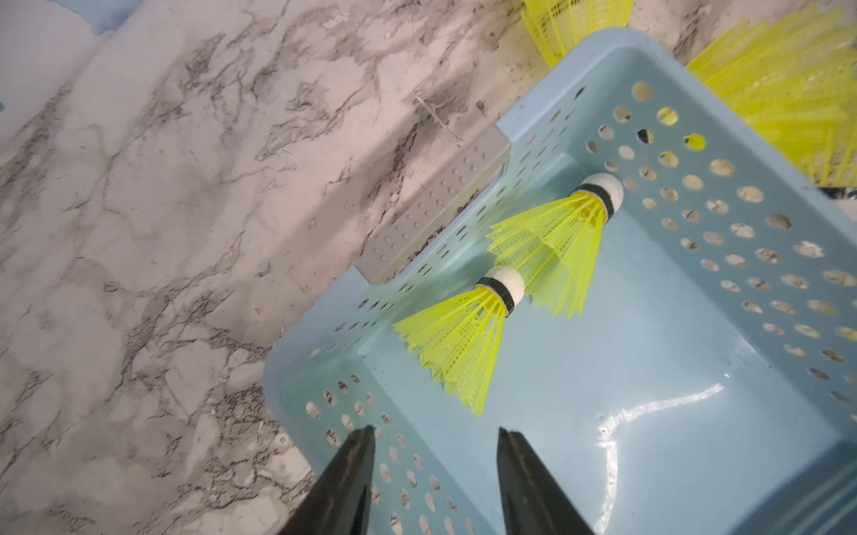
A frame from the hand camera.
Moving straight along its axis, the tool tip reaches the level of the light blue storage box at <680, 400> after 6.9 cm.
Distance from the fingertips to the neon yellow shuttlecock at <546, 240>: 10.6 cm.
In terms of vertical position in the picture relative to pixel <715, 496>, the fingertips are further up.
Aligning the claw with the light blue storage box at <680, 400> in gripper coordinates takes 15.2 cm right and 6.0 cm down.
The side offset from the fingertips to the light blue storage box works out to 15.2 cm right.
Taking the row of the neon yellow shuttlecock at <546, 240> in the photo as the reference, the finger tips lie below it.
